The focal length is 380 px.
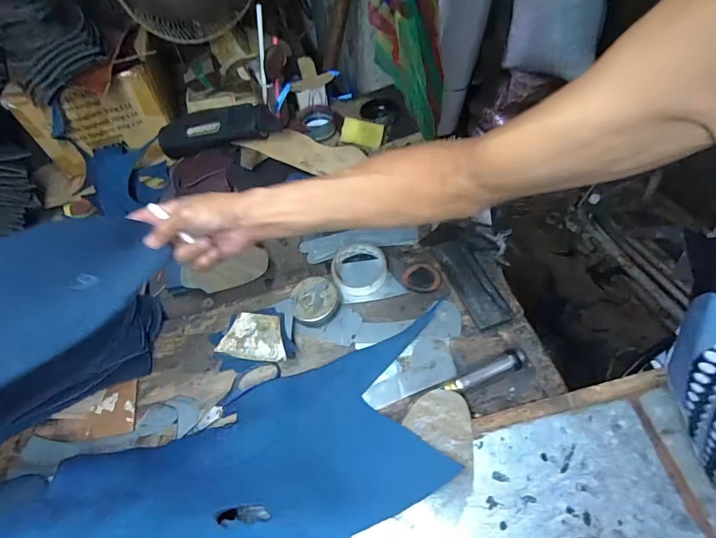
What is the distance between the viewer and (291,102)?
2.950 ft

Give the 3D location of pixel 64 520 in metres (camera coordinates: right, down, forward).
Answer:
(-0.291, 0.249, 0.377)

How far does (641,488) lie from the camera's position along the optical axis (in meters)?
0.39

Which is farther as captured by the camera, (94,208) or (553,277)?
(553,277)

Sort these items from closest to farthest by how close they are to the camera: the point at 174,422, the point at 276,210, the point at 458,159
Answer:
the point at 458,159
the point at 276,210
the point at 174,422

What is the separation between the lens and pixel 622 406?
42.4 centimetres

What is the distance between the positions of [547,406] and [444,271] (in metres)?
0.22

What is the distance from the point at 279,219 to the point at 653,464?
471 mm

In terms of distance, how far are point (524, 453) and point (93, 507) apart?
0.46m

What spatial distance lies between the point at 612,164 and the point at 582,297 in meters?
1.40

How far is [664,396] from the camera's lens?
0.42m

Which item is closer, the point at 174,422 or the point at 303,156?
the point at 174,422

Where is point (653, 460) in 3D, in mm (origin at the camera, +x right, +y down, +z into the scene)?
(307, 199, 396)

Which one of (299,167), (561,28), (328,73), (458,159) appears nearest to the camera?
(458,159)

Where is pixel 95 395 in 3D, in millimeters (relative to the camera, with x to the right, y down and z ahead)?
(-383, 183, 553)

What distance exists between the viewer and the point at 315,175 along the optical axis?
71.2 cm

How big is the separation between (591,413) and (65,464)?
61.1 centimetres

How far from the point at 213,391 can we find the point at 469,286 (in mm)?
397

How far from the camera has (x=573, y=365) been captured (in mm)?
1540

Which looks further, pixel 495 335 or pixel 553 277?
pixel 553 277

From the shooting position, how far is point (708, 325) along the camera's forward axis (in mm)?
278

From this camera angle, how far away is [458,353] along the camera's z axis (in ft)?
1.69

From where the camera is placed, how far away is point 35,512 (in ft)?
1.27
